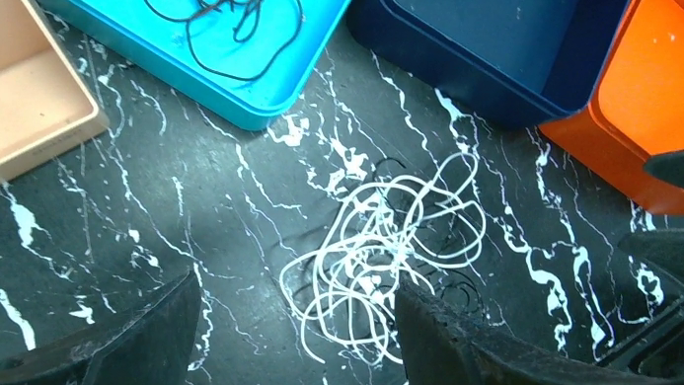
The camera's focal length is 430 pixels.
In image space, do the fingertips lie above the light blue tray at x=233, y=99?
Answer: no
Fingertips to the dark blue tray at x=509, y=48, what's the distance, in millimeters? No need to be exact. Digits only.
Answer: 324
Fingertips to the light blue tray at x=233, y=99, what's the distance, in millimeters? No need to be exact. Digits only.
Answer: 148
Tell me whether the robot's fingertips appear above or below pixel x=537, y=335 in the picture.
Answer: above
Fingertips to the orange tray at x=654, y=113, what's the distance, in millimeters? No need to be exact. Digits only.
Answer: 442
